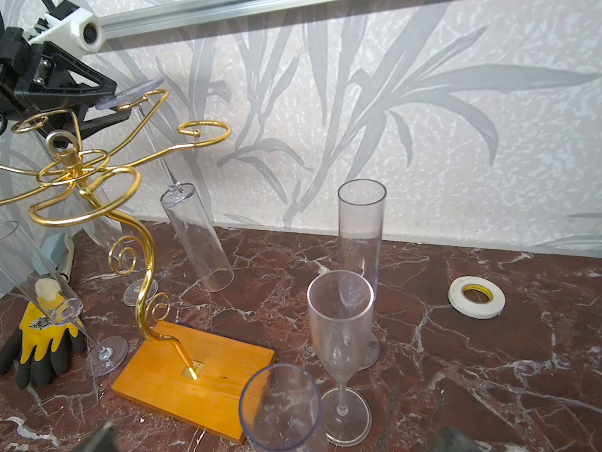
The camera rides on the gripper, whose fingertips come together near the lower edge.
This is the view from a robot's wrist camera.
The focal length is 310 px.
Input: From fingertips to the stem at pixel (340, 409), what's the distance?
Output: 32.7 centimeters
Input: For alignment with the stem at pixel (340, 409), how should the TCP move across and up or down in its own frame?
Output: right: 8.1 centimeters, then down: 24.0 centimeters
